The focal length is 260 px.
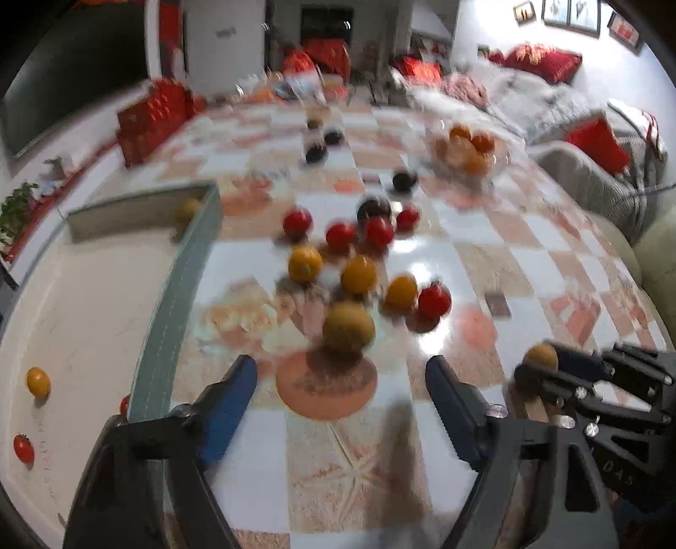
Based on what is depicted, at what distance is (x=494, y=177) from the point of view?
28.3 centimetres

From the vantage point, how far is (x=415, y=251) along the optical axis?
19.2 cm

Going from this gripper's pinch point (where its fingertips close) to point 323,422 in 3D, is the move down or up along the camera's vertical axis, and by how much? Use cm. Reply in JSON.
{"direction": "down", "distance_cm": 2.9}

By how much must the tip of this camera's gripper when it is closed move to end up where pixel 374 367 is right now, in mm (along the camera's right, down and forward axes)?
(18, 7, 3)

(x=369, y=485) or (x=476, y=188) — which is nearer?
(x=369, y=485)

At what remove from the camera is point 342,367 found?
0.435 ft

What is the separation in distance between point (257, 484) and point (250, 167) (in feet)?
0.969

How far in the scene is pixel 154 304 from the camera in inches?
5.46

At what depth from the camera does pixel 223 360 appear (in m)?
0.128

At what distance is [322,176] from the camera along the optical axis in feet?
0.834

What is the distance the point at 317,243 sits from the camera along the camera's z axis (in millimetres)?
189

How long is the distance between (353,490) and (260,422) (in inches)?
2.16

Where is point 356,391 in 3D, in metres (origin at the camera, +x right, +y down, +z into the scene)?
(0.008, 0.052, 0.125)

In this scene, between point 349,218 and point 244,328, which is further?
point 349,218

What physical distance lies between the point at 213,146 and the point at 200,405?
0.376 meters

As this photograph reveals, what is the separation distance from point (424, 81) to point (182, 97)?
2238mm

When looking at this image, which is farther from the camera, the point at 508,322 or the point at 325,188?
the point at 325,188

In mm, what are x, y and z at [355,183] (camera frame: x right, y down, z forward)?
(15, -106, 249)

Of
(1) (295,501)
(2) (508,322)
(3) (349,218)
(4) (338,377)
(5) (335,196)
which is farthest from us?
(5) (335,196)

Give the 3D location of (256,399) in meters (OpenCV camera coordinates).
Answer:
(-0.042, 0.055, 0.117)

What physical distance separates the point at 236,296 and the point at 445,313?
0.129 metres

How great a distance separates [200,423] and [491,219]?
28.9cm

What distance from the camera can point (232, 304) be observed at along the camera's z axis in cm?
15.0

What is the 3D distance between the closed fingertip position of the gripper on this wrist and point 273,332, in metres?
0.040

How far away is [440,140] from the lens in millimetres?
267

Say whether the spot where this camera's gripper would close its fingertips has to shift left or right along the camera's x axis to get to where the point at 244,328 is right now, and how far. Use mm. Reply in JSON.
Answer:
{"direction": "left", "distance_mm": 55}

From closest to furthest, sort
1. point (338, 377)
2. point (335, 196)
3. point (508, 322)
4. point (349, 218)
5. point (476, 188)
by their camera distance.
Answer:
point (338, 377), point (508, 322), point (349, 218), point (335, 196), point (476, 188)
